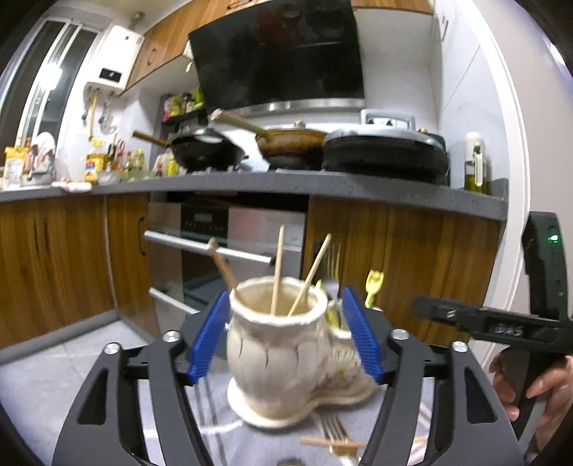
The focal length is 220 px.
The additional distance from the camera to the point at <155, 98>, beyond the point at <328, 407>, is 1001 millimeters.
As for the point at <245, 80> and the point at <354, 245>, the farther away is the point at <245, 80>.
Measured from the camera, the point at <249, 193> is 629 millimeters away.
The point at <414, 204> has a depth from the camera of 353 millimeters.
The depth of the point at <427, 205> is 343 millimeters.
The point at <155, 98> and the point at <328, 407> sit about 1919 millimeters from each other.
